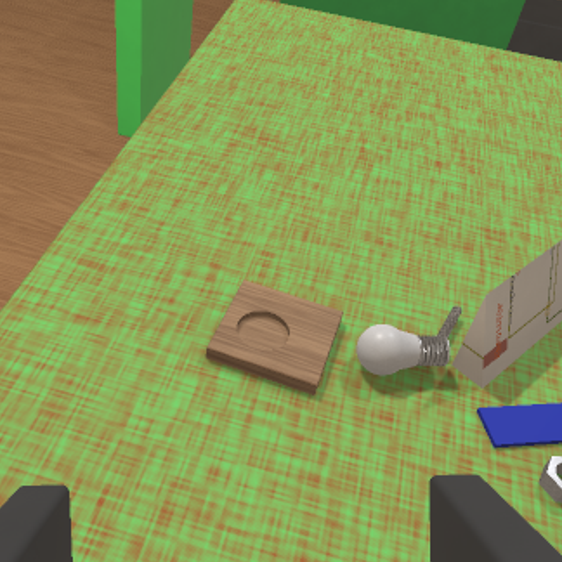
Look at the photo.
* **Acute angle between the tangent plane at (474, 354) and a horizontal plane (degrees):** 90
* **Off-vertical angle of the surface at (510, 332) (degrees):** 21
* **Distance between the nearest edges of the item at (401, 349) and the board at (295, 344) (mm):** 13
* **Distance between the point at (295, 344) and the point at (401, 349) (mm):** 56
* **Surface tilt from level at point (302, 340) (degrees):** 0
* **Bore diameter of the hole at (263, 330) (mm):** 29
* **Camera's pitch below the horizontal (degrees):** 42
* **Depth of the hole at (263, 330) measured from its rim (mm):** 4
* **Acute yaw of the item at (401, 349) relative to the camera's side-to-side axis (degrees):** 6
